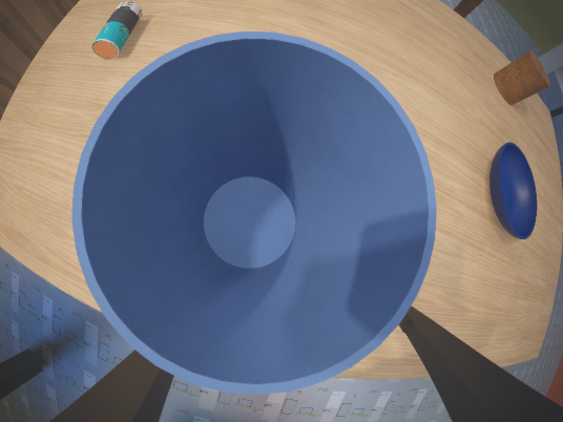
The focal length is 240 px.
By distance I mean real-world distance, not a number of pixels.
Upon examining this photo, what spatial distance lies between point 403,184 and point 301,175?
61 mm

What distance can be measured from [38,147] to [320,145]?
21.9 centimetres

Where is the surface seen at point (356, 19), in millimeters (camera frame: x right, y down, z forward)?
(75, -190, 182)

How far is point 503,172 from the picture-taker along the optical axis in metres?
0.190

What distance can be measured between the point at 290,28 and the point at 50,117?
0.217m

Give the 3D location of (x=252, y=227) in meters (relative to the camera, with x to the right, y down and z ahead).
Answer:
(-0.017, 0.010, 0.142)

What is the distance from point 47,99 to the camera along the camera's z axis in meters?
0.128

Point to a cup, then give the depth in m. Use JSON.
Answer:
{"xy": [254, 212], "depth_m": 0.143}

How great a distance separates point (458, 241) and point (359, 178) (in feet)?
0.528

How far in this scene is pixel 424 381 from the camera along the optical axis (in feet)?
2.814

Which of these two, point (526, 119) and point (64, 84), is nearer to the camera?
point (64, 84)

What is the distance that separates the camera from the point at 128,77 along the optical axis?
14.2 centimetres

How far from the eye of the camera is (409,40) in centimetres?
19.1

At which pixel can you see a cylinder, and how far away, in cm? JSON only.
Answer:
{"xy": [512, 86], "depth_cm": 19.3}

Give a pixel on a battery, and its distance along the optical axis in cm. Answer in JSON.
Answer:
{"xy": [117, 30], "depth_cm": 12.2}

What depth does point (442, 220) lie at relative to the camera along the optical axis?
0.560 feet

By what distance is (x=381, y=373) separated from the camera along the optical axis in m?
0.150

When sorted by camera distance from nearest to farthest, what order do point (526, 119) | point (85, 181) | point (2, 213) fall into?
point (85, 181), point (2, 213), point (526, 119)

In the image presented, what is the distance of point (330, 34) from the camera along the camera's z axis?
6.83 inches

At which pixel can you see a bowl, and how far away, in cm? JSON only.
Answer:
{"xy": [514, 191], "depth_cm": 19.1}
